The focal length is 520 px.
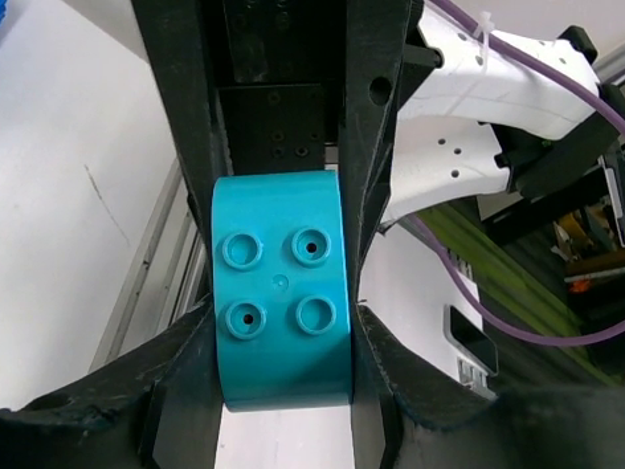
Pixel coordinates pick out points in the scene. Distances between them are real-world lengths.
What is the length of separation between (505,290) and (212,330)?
3.58 metres

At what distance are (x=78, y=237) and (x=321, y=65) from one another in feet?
1.31

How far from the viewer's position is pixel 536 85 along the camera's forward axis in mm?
371

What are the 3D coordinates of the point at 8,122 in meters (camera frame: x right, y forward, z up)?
(-0.301, 0.513, 0.111)

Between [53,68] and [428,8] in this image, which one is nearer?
[428,8]

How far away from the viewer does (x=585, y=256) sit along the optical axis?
470.6 cm

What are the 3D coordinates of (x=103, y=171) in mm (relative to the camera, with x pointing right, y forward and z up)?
(-227, 566, 68)

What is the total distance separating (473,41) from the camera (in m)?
0.35

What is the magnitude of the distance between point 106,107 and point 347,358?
0.58 meters

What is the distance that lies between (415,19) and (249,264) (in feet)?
0.79

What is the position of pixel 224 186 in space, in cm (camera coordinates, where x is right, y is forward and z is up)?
(-2.3, 13.7, 1.3)

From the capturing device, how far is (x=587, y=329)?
4.13 meters

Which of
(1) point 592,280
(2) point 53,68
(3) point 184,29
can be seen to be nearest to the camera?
(3) point 184,29

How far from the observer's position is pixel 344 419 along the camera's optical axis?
2.093 feet

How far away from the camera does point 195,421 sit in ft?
0.33

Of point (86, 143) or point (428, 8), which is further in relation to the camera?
point (86, 143)

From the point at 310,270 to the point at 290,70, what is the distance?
9.2cm

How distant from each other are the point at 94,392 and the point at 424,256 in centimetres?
93.4

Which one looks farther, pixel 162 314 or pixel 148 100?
pixel 148 100

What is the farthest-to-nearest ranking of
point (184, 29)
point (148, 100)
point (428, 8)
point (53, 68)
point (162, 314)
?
point (148, 100) → point (53, 68) → point (162, 314) → point (428, 8) → point (184, 29)

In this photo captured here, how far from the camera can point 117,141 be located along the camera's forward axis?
60.0 centimetres

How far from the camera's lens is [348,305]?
0.14 metres

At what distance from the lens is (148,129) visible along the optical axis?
644 millimetres
